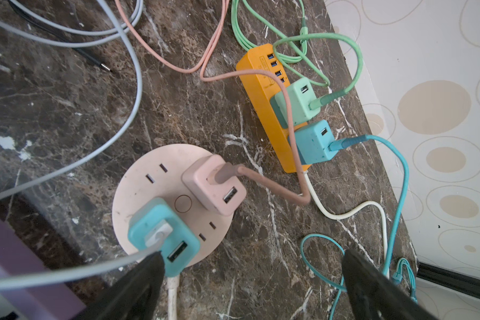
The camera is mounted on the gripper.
Question: If the camera rolled a full turn around its lens axis, which side of the image would the purple power strip at column 47, row 302 be on, right or left?
Answer: left

Question: If a divider is placed between the purple power strip at column 47, row 302 and the teal plug at column 155, row 219, on which side of it in the image does the teal plug at column 155, row 219 end up, right or left?
Answer: right

Question: After turning the picture upside down, would the teal plug at column 155, row 219 end up nearer the top edge than the purple power strip at column 47, row 302?
Answer: no

